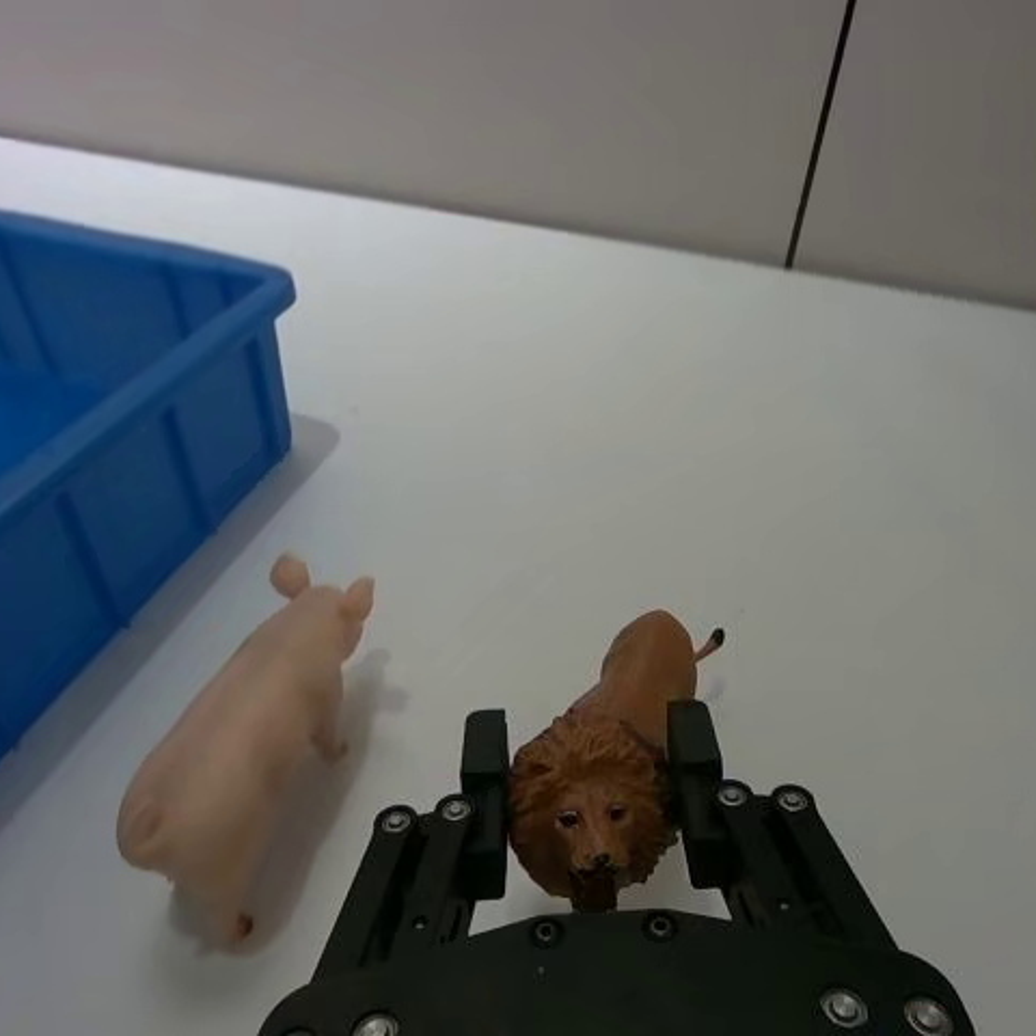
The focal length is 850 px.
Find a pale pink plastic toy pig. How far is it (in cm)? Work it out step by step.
Pixel: (255, 745)
Edge pixels: (175, 887), (331, 588)
Span in the image = √((331 − 175)² + (887 − 588)²) = 337 px
Real span ≈ 8.2 cm
Depth = focal length × real span / span in the image = 850 × 8.2 / 337 = 20.7 cm
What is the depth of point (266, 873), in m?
0.215
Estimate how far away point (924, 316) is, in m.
0.458
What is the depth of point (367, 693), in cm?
26.1
